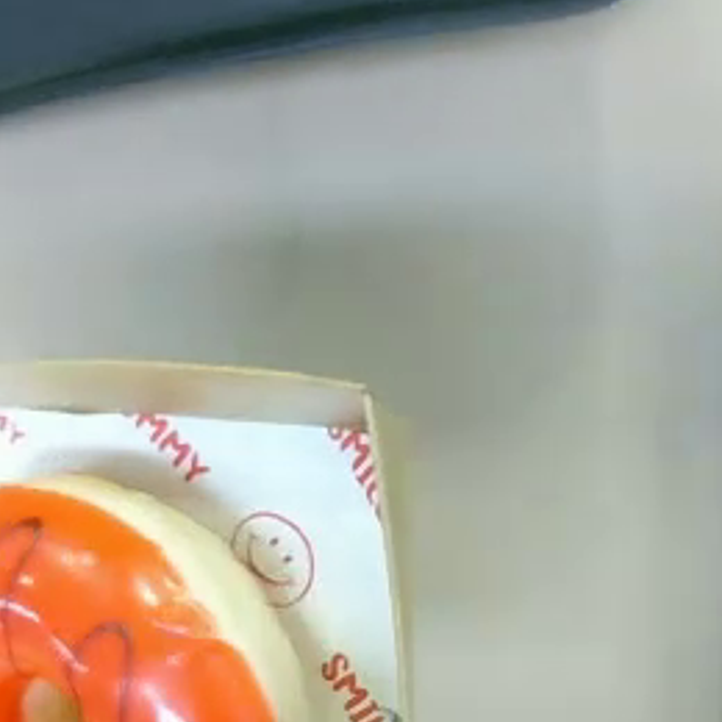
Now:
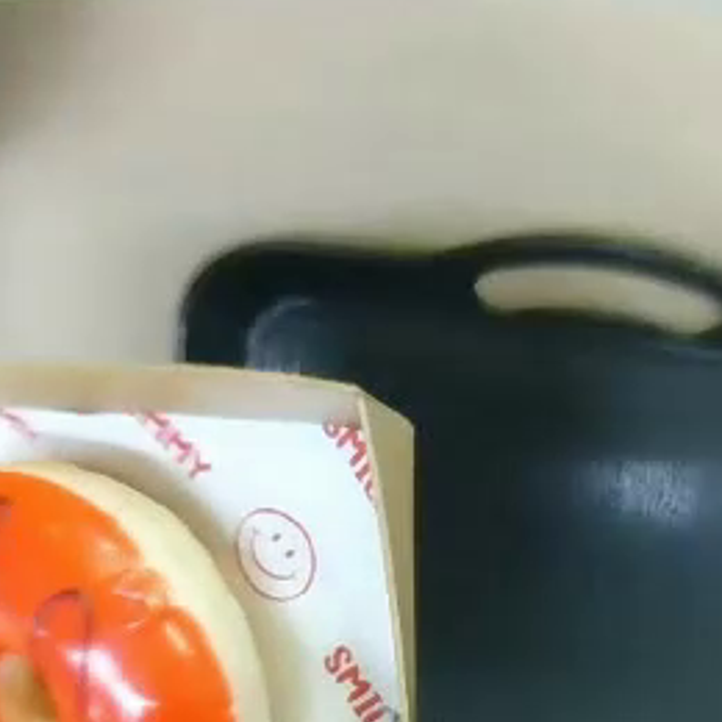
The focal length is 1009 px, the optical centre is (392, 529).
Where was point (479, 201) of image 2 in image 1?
out of view
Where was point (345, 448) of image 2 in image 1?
moved
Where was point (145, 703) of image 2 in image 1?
moved
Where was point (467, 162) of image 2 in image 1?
out of view
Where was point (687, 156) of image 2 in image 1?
out of view
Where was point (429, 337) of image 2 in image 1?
out of view
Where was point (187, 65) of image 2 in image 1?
[695, 18]
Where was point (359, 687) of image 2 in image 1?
moved
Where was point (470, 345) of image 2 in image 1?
out of view
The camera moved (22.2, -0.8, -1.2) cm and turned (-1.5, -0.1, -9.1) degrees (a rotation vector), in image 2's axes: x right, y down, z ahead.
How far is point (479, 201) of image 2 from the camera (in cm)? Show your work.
Match in image 1: out of view, so can't triangulate
Estimated depth ≈ 34.1 cm
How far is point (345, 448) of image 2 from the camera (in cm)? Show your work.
Match in image 1: it moved, so can't triangulate
Estimated depth ≈ 15.9 cm
